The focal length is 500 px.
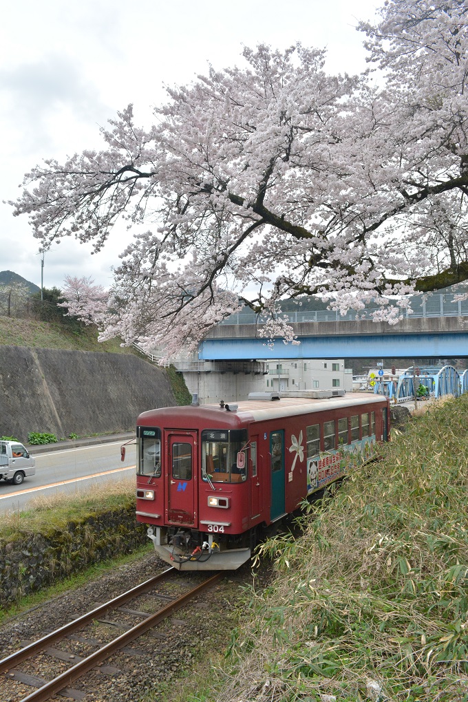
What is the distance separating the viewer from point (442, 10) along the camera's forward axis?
350 inches

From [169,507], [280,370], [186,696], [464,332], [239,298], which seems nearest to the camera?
[186,696]

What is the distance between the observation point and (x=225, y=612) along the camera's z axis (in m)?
7.33

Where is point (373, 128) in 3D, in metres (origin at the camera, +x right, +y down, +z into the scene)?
(2.84, -4.53, 10.28)

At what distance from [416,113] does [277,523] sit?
26.5 ft

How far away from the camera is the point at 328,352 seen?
32500 millimetres

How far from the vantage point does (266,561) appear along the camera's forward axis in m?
9.18

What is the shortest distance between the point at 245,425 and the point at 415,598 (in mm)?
4473

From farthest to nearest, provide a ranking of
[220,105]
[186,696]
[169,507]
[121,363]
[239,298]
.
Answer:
[121,363] > [239,298] > [220,105] > [169,507] > [186,696]

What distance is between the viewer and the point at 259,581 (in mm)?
8195

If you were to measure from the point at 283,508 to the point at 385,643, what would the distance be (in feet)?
19.4

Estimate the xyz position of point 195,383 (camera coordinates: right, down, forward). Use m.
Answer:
(-3.22, 2.70, 42.62)

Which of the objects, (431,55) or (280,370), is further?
(280,370)

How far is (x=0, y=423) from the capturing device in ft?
78.8

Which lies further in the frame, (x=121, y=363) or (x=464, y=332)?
(x=121, y=363)

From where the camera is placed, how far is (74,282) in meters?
38.2

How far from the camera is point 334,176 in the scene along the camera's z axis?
9500mm

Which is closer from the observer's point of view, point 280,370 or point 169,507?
point 169,507

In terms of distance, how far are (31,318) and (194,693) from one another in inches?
1273

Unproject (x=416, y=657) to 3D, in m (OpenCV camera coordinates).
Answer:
(1.23, 2.07, 3.41)

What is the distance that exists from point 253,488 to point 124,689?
3531 mm

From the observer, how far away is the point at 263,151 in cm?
834

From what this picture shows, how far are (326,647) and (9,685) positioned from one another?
161 inches
